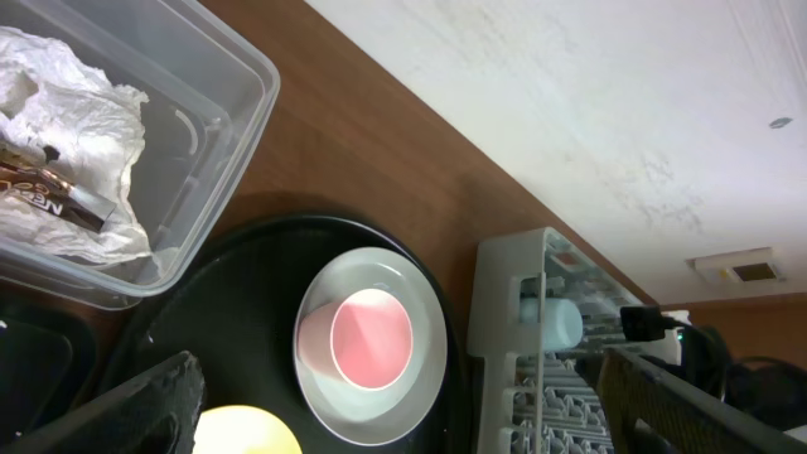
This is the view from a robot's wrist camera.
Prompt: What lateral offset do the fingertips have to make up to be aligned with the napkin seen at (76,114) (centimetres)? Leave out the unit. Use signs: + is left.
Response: 21

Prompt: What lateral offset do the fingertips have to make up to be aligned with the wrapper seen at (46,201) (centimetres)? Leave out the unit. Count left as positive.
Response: 23

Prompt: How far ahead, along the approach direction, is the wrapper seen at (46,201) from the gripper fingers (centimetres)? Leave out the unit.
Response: 17

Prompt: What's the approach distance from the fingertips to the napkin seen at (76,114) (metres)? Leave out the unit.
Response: 0.19

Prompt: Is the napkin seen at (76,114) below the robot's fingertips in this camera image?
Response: no

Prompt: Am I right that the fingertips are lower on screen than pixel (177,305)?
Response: yes

